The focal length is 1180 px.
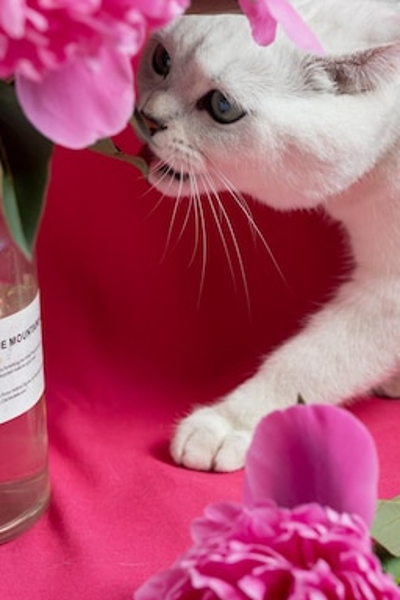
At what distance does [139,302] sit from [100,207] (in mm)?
102

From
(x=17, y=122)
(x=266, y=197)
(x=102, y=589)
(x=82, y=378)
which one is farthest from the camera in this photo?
(x=82, y=378)

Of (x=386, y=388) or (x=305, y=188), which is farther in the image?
(x=386, y=388)

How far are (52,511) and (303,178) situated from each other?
12.2 inches

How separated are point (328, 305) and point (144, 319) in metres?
0.21

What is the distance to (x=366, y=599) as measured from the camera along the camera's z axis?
50cm

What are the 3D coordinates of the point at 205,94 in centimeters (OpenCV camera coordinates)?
(0, -15, 86)

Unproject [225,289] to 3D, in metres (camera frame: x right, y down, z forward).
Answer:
(0.03, -0.01, 1.18)

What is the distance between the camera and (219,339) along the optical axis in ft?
3.83

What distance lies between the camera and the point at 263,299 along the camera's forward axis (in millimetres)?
1192

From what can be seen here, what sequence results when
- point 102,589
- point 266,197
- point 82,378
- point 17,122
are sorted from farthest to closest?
point 82,378 → point 266,197 → point 102,589 → point 17,122

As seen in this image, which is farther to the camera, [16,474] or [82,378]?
[82,378]

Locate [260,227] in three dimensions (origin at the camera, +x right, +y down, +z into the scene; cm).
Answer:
(6, -7, 119)

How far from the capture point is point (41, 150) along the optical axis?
488 millimetres

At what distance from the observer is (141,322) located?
116 cm

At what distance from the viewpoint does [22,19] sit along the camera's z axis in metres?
0.40

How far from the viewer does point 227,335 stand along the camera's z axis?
1.17 meters

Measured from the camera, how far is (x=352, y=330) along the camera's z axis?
1.01 m

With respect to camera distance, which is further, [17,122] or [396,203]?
[396,203]

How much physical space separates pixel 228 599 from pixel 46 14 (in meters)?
0.26

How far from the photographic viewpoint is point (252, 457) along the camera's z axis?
22.3 inches

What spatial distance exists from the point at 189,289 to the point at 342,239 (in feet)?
0.53

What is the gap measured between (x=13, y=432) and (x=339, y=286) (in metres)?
0.39
